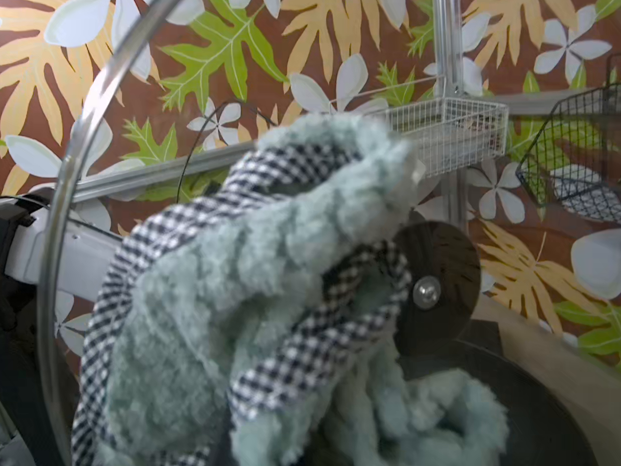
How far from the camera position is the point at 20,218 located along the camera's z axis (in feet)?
0.79

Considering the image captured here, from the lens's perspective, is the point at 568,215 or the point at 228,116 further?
the point at 568,215

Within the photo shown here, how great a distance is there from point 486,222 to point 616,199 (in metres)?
0.25

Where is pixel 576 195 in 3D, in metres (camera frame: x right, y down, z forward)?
(0.418, -0.060, 0.618)

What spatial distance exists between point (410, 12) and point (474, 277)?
686 mm

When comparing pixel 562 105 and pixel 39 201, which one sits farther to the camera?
pixel 562 105

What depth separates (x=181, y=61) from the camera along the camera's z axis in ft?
1.77

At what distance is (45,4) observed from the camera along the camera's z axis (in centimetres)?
44.0

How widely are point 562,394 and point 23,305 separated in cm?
73.1

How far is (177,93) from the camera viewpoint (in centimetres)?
55.3

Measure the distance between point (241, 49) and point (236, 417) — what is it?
629 mm

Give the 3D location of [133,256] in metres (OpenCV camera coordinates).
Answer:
(-0.039, 0.005, 0.069)

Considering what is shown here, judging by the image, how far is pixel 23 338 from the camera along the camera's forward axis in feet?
0.94

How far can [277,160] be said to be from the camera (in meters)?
0.07

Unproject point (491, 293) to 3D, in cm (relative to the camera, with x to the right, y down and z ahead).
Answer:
(39.8, 12.4, 85.8)

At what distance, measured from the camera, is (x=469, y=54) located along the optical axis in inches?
27.87

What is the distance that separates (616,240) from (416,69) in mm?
426

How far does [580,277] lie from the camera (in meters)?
0.66

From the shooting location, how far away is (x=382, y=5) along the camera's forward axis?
26.08 inches

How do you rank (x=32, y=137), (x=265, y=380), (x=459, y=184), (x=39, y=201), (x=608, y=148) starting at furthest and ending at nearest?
(x=459, y=184)
(x=608, y=148)
(x=32, y=137)
(x=39, y=201)
(x=265, y=380)

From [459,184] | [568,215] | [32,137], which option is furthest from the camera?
[459,184]

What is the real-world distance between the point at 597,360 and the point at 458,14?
2.052ft

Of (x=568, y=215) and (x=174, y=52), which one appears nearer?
(x=174, y=52)
